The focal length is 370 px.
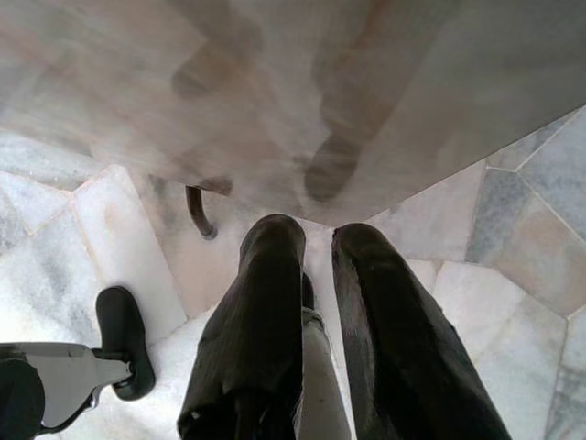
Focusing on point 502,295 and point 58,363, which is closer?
point 58,363

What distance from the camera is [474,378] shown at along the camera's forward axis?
0.210 ft

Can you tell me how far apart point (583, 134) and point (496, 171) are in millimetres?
152

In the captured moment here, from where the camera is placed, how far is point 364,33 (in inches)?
2.86

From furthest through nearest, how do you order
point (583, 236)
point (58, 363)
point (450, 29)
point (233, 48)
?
1. point (583, 236)
2. point (58, 363)
3. point (233, 48)
4. point (450, 29)

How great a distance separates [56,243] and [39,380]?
0.352 meters

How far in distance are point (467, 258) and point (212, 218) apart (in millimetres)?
438

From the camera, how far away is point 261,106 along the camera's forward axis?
0.402ft

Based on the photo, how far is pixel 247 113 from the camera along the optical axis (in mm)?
129

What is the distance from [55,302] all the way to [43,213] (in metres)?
0.157

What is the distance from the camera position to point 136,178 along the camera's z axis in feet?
2.088

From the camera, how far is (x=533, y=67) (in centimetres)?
7.7

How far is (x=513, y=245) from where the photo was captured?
0.624 meters

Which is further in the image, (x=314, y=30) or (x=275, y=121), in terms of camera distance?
(x=275, y=121)

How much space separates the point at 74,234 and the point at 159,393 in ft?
1.026

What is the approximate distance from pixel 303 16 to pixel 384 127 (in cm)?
5.1

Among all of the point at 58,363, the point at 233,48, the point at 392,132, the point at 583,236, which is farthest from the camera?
the point at 583,236

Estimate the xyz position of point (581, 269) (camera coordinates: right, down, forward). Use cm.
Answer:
(48.5, 9.2, 61.9)

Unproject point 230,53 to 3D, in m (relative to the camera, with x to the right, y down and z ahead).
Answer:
(-0.017, -0.043, 0.099)

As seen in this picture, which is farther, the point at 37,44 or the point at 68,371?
the point at 68,371

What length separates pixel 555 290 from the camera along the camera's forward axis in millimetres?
624

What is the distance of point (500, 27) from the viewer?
0.068 metres

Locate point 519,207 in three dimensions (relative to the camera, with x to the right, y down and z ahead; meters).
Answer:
(0.382, -0.011, 0.621)
